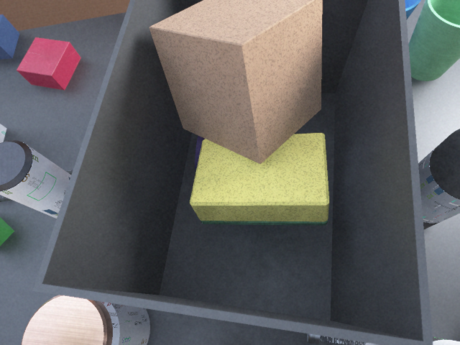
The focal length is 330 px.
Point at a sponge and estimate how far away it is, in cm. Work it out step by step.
Location: (264, 185)
Edges: (195, 179), (327, 179)
Span in the image = 327 − 195 = 132 px
True span ≈ 10.7 cm
Depth = focal length × true span / span in the image = 330 × 10.7 / 132 = 26.7 cm
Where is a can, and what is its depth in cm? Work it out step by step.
Location: (31, 178)
Edges: (19, 202), (39, 154)
Span in the image = √((39 − 19)² + (202 − 154)²) = 52 px
True span ≈ 5.2 cm
Depth = focal length × true span / span in the image = 330 × 5.2 / 52 = 33.0 cm
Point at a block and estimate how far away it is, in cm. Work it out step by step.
Location: (49, 63)
Edges: (38, 85), (60, 41)
Span in the image = √((60 − 38)² + (85 − 41)²) = 49 px
True span ≈ 7.6 cm
Depth = focal length × true span / span in the image = 330 × 7.6 / 49 = 51.2 cm
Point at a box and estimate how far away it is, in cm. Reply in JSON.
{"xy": [244, 70], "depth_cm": 20.7}
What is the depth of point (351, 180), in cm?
31.5
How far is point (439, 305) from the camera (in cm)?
34.8
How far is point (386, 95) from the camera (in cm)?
23.4
